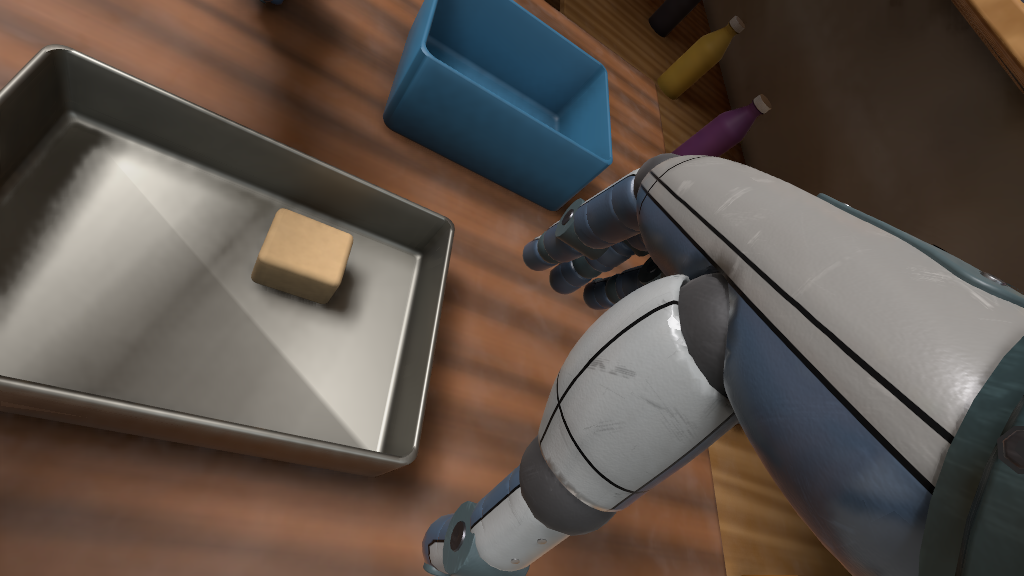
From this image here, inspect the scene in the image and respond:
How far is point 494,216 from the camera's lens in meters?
0.42

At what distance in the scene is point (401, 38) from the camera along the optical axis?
45.4cm

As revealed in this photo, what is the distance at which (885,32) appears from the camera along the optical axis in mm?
1202

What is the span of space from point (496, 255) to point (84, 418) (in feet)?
0.90

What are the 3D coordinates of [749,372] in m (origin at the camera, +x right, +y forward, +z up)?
(0.033, 0.067, -0.012)

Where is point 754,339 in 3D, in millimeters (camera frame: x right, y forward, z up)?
(34, 68, -7)

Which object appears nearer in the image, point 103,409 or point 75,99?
point 103,409

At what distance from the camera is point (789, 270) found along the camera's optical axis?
0.07 metres

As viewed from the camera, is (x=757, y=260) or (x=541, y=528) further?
(x=541, y=528)

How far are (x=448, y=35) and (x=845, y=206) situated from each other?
1.505 ft

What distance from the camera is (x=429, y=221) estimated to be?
325 mm

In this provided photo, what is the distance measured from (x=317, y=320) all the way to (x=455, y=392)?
0.10 meters

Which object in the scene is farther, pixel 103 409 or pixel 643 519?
pixel 643 519

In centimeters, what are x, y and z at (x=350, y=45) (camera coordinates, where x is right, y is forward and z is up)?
(-13.7, 41.3, 20.5)

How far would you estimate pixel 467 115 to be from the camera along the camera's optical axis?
377 millimetres

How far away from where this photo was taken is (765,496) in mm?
836

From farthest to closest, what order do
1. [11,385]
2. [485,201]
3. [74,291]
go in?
[485,201], [74,291], [11,385]

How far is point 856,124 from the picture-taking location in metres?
1.18

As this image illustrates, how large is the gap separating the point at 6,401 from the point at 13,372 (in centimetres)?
2.9

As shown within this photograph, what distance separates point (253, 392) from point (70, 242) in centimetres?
11.4

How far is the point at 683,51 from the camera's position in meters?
1.55

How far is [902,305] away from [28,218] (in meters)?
0.34

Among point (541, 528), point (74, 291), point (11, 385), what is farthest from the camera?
point (74, 291)
